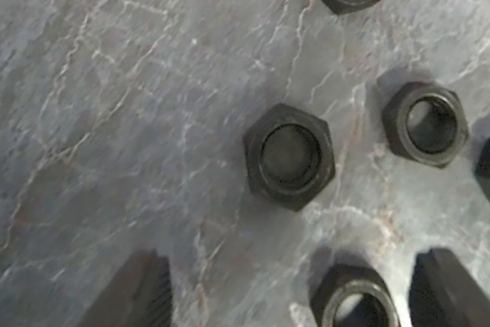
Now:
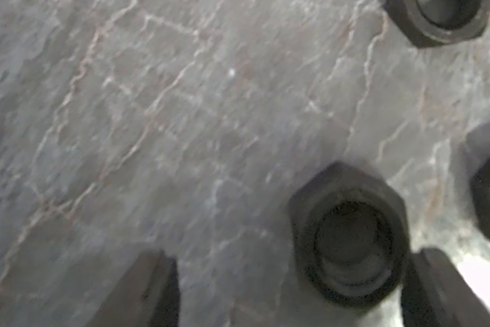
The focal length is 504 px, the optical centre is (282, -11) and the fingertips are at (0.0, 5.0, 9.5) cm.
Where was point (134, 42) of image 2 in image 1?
[116, 22]
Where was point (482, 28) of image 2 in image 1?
out of view
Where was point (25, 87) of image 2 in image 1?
[30, 61]
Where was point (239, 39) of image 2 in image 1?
[199, 15]
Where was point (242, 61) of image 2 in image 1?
[201, 32]
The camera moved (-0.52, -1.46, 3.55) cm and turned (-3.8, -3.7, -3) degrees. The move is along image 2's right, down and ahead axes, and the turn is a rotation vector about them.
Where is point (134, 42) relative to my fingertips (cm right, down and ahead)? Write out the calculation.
In image 1: (116, 22)
Lens distortion: small
Corrected for the turn = (116, 22) rotated by (3.8, 3.7, 3) degrees = (151, -19)
Parallax in y = -19 - 42 = -61 px
Pixels from centre = -19 - (-11) = -8 px
Depth = (focal length × move down - pixels from centre × move ahead) / parallax = (504 × (-1.46) - (-8) × 3.55) / (-61) = (-735.84 - (-28.4)) / (-61) = -707.44 / (-61) = 11.6 cm
Right of the camera = (x - centre x) × depth / focal length = (134 - 282) × 11.6 / 504 = -3.4 cm
Down from the camera = (y - centre y) × depth / focal length = (42 - (-11)) × 11.6 / 504 = 1.2 cm
From the fingertips = (right, down, depth) - fingertips = (-3.4, 1.2, 11.6) - (0.0, 5.0, 9.5) = (-3.4, -3.8, 2.1) cm
Between the fingers? no
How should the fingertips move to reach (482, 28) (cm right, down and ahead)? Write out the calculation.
In image 1: out of view, so can't triangulate
Depth ≈ 11.0 cm
Right of the camera = (x - centre x) × depth / focal length = (482 - 282) × 11.0 / 504 = 4.4 cm
Down from the camera = (y - centre y) × depth / focal length = (28 - (-11)) × 11.0 / 504 = 0.9 cm
From the fingertips = (right, down, depth) - fingertips = (4.4, 0.9, 11.0) - (0.0, 5.0, 9.5) = (4.4, -4.1, 1.5) cm
Between the fingers? no
